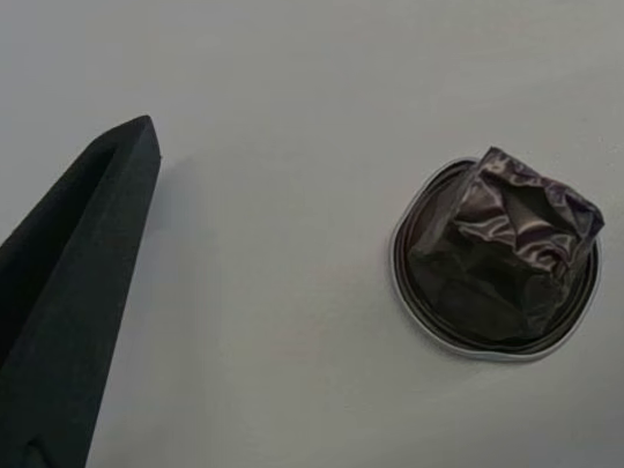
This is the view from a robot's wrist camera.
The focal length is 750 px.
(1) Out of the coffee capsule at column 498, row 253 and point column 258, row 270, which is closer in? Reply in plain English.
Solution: The nearer one is the coffee capsule at column 498, row 253.
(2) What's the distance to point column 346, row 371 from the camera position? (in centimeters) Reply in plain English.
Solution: Roughly 12.6 cm from the viewpoint.
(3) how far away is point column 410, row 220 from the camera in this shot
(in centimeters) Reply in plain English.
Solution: It's about 13.0 cm away.
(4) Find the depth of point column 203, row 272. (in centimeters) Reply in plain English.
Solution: Looks like 13.3 cm.
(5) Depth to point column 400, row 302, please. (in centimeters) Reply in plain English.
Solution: It's 12.8 cm away.
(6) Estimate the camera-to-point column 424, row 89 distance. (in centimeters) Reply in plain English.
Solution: Looks like 13.8 cm.
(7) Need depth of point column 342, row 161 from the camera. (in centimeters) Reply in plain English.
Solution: Its depth is about 13.6 cm.
